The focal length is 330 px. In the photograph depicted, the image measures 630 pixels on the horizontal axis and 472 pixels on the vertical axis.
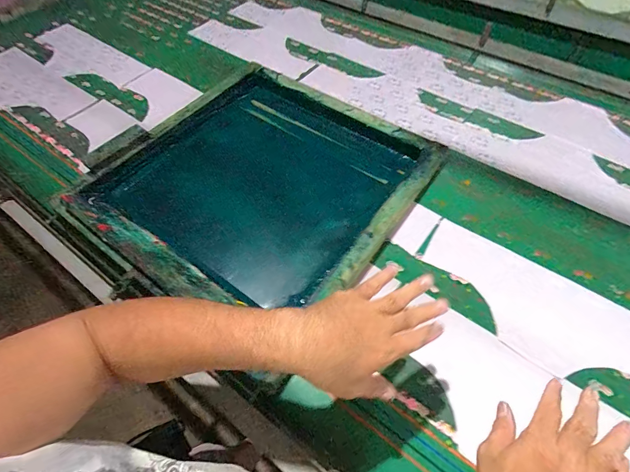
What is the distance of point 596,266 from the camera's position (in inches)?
25.79

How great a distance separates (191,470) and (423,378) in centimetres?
36.7

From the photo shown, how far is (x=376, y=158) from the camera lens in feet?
2.73

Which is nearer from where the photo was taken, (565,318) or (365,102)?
(565,318)

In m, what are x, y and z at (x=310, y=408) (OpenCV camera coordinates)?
(-0.007, 0.282, 0.543)

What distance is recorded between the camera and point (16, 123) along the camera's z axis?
87.2 cm

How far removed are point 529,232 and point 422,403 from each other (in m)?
0.43

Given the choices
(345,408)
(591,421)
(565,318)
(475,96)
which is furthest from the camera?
(475,96)

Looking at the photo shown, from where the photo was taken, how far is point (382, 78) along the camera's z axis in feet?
3.35

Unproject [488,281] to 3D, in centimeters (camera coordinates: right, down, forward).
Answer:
(33.7, 8.9, 64.6)

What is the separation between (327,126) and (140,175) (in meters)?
0.47

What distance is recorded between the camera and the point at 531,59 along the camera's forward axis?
1.05m

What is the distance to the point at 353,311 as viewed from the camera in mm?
363

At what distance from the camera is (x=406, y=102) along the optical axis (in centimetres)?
94.9

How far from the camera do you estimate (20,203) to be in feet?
2.44

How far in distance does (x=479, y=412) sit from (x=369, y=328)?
0.33 meters

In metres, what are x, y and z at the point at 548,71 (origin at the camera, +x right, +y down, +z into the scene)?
(0.720, -0.508, 1.028)

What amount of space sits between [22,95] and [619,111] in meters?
1.65

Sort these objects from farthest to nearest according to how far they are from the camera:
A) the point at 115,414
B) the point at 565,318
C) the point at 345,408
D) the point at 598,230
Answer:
the point at 598,230 > the point at 565,318 > the point at 345,408 > the point at 115,414

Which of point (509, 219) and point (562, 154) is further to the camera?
point (562, 154)

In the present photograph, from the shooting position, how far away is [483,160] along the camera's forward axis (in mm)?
822

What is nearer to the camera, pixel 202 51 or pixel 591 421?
pixel 591 421

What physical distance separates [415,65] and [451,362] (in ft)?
2.95
